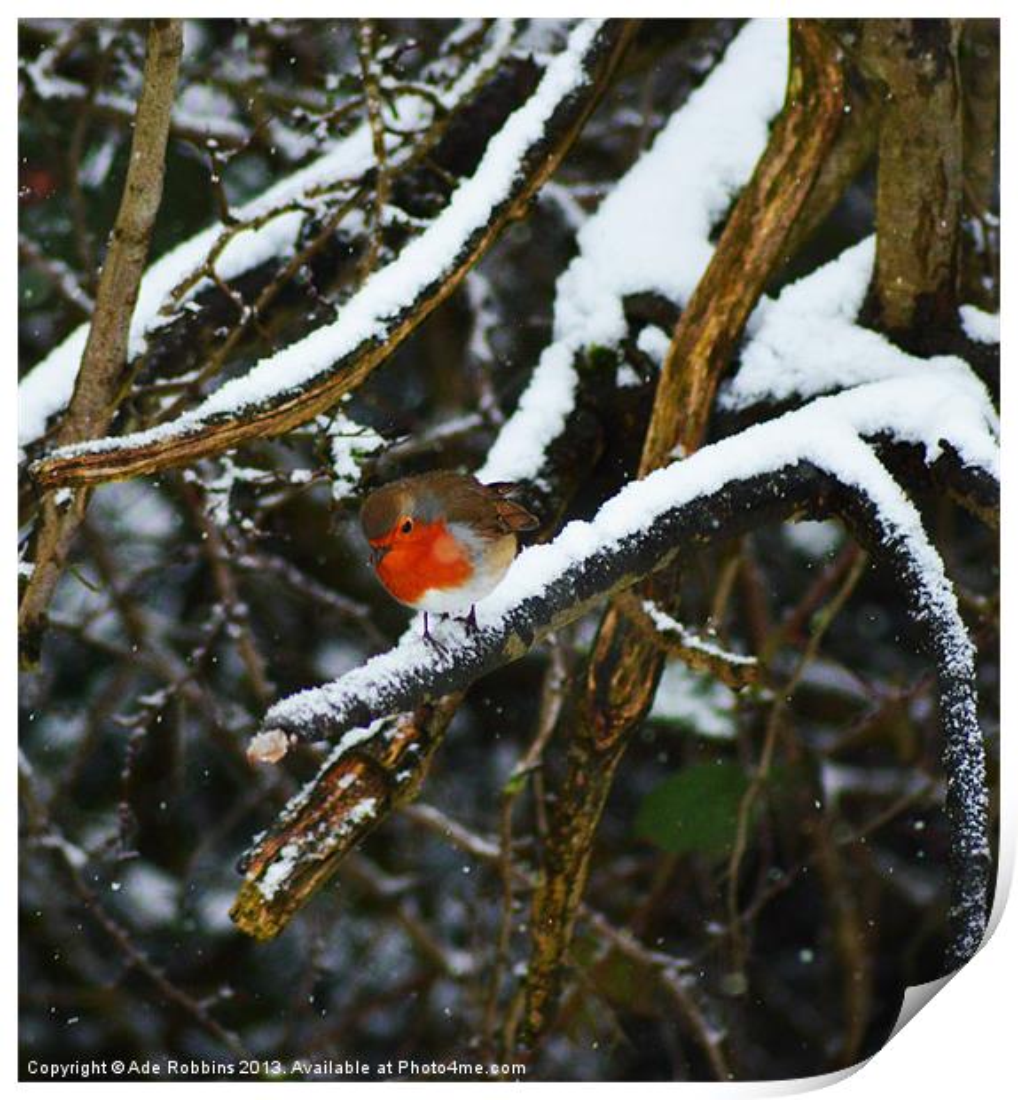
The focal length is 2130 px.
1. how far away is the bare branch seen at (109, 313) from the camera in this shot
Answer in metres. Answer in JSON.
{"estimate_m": 1.41}
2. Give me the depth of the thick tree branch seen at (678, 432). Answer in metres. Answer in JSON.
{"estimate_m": 1.47}
